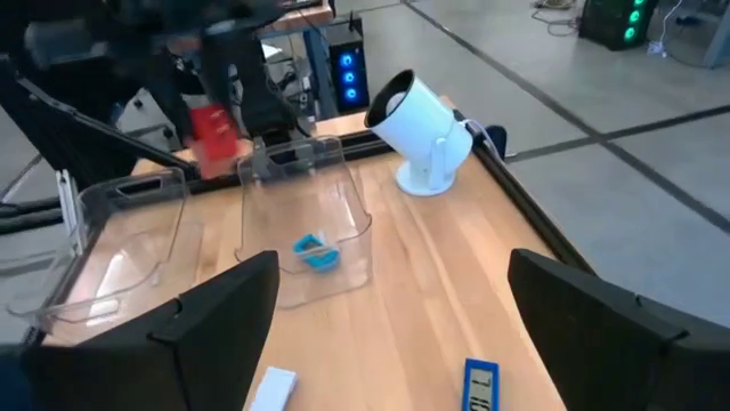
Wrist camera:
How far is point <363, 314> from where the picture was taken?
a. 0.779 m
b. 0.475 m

b

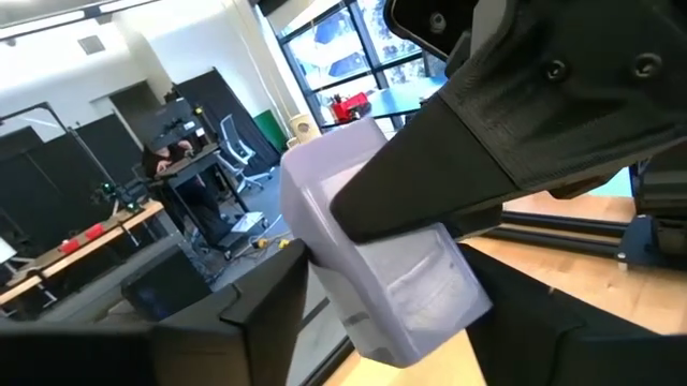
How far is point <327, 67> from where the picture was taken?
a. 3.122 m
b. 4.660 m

b

